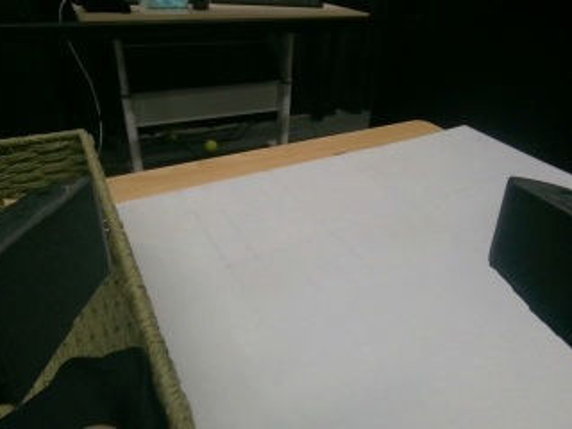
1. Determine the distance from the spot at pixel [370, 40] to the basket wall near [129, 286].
2658 mm
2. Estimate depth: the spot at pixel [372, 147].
603 mm
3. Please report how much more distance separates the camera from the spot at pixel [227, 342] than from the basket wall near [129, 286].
121 mm
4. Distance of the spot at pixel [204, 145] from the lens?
2112 mm
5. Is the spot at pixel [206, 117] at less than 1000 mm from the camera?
no
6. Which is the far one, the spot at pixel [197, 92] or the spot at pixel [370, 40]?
the spot at pixel [370, 40]
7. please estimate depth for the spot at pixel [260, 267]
368 mm
